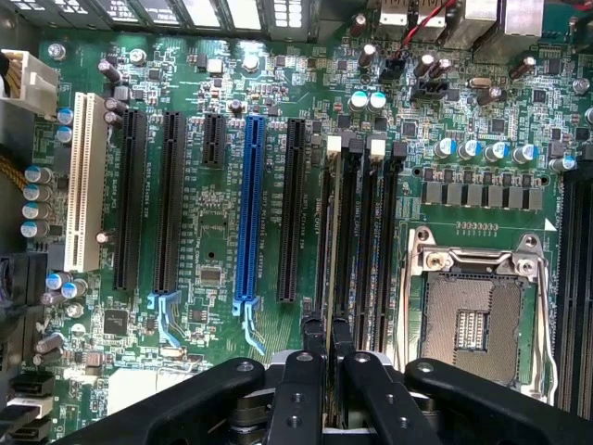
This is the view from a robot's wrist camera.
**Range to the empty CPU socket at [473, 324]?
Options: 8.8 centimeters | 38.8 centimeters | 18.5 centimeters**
18.5 centimeters

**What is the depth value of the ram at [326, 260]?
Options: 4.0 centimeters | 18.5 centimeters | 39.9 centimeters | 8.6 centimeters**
18.5 centimeters

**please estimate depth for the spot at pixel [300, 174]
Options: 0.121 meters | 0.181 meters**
0.181 meters

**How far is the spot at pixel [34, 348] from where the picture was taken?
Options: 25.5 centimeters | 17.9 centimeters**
17.9 centimeters

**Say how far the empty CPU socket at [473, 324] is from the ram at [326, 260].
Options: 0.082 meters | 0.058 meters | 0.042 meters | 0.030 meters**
0.082 meters

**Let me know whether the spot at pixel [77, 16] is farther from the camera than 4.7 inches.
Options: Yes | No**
Yes

